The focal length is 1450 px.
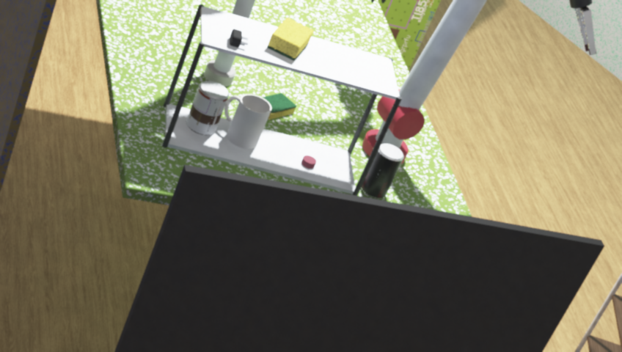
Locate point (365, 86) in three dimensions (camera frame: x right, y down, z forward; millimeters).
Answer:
(124, -204, 3291)

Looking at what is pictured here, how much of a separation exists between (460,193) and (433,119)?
5.695ft

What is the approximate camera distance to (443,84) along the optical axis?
5601mm

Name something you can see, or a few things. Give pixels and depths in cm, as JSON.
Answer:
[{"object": "charger", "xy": [237, 38], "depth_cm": 320.9}, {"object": "mug", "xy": [247, 120], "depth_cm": 338.8}]

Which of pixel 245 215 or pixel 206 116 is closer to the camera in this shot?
pixel 245 215

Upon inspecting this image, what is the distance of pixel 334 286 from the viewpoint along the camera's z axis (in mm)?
2934

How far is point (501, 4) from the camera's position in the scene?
6.435m

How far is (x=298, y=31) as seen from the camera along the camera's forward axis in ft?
10.852

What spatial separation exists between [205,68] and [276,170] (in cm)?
40.1

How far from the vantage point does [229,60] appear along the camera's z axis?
3.617 m

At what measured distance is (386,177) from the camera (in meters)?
3.435

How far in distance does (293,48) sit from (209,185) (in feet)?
2.080

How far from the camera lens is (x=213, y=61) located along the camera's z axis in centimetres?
366.3

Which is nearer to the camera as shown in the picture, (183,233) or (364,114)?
(183,233)

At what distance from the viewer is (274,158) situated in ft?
11.291

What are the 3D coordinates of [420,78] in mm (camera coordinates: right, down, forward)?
(266, -238, 3514)

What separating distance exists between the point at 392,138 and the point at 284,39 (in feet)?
1.588

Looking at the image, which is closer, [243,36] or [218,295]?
[218,295]
